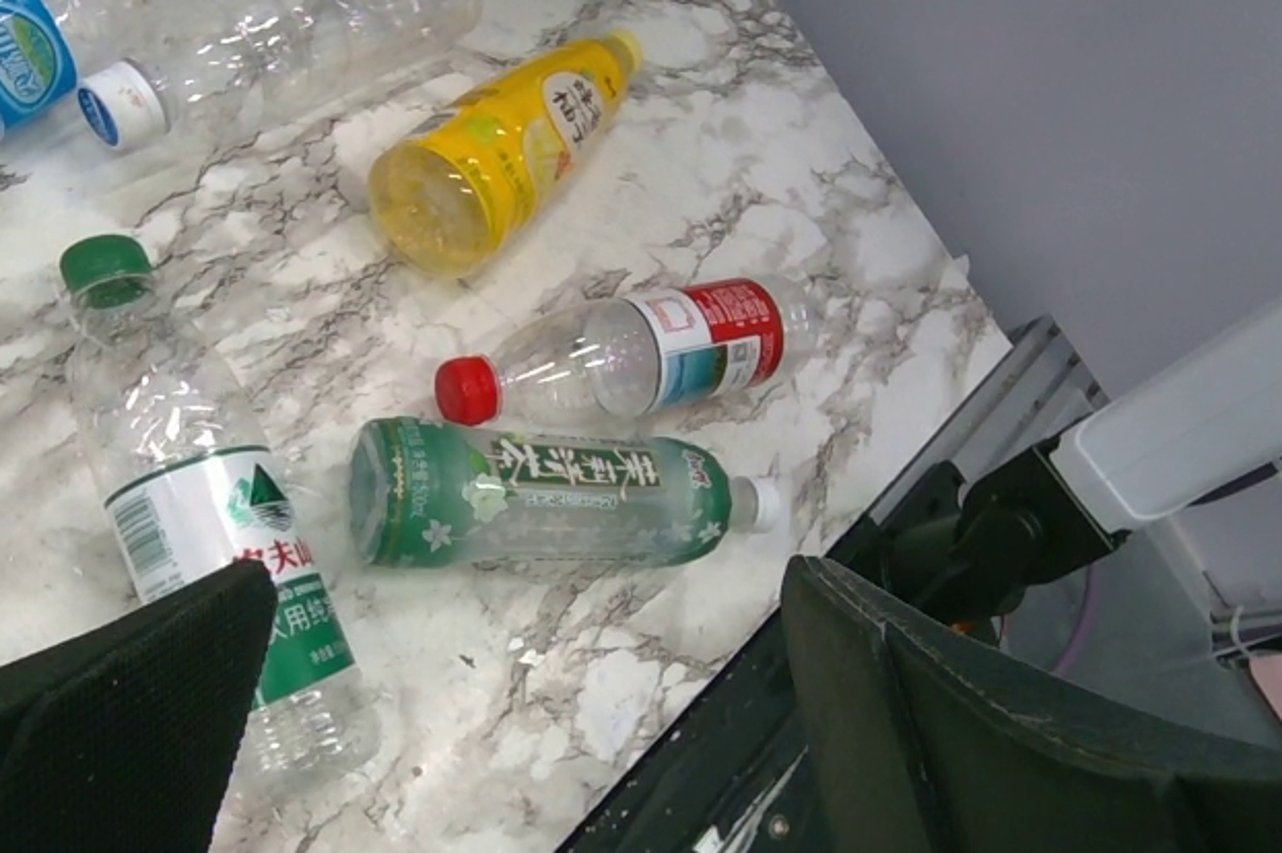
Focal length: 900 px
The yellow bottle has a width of 6 centimetres.
